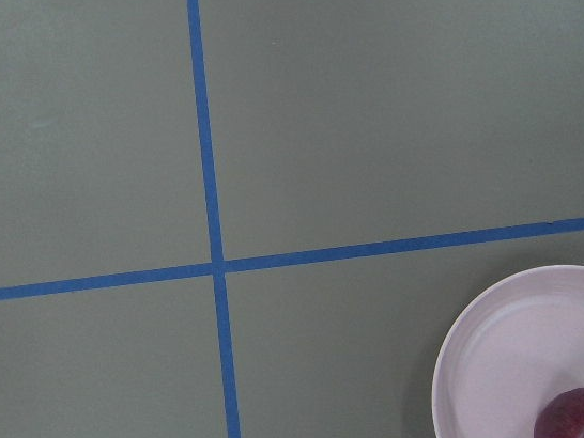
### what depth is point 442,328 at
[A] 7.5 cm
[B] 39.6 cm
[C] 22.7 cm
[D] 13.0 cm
B

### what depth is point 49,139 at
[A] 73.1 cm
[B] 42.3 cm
B

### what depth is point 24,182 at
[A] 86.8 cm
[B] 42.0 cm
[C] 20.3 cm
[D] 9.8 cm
B

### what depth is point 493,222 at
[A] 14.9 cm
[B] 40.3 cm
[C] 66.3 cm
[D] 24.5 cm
B

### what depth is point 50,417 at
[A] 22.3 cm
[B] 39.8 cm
B

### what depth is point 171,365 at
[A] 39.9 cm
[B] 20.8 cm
A

